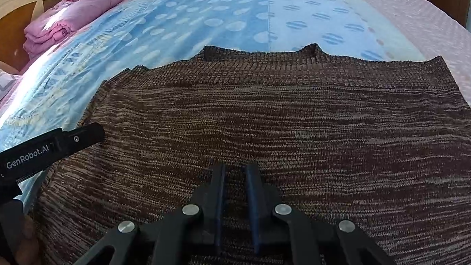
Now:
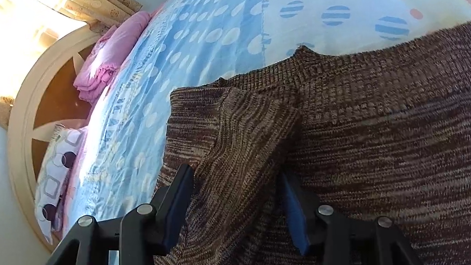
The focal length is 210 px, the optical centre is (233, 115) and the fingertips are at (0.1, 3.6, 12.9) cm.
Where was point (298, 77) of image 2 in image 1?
[310, 60]
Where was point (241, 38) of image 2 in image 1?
[246, 29]
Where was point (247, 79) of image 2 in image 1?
[253, 56]
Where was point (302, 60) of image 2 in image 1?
[314, 51]
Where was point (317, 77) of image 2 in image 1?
[327, 61]
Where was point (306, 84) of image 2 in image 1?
[319, 63]
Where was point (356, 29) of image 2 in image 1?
[347, 50]
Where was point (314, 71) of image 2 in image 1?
[324, 58]
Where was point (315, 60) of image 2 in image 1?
[324, 54]
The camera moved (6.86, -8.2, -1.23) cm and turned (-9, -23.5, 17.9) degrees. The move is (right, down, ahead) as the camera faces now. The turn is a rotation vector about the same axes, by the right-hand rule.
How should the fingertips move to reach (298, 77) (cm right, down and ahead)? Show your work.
Match in image 1: (310, 60)
Lens distortion: small
Corrected for the turn = (310, 60) rotated by (9, 23.5, -17.9) degrees = (405, -45)
Shift in y = -45 - 77 = -122 px
Pixels from centre = -45 - 115 = -160 px
Depth = (focal length * move down - pixels from centre * move ahead) / shift = (210 * (-8.2) - (-160) * (-1.23)) / (-122) = (-1722 - 196.8) / (-122) = -1918.8 / (-122) = 15.7 cm
Right of the camera ~ 5.1 cm
Down from the camera ~ -2.9 cm
Offset = (right, down, depth) - fingertips = (5.1, -2.9, 15.7) - (0.1, 3.6, 12.9) = (5.0, -6.5, 2.8) cm
Would closing now pinch that exact spot? no
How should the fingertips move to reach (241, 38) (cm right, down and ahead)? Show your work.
Match in image 1: (246, 29)
Lens distortion: small
Corrected for the turn = (246, 29) rotated by (9, 23.5, -17.9) degrees = (304, -38)
Shift in y = -38 - 38 = -76 px
Pixels from centre = -38 - 115 = -153 px
Depth = (focal length * move down - pixels from centre * move ahead) / shift = (210 * (-8.2) - (-153) * (-1.23)) / (-76) = (-1722 - 188.19) / (-76) = -1910.19 / (-76) = 25.1 cm
Right of the camera ~ 1.0 cm
Down from the camera ~ -9.6 cm
Offset = (right, down, depth) - fingertips = (1.0, -9.6, 25.1) - (0.1, 3.6, 12.9) = (0.9, -13.2, 12.2) cm
Would closing now pinch that exact spot? no
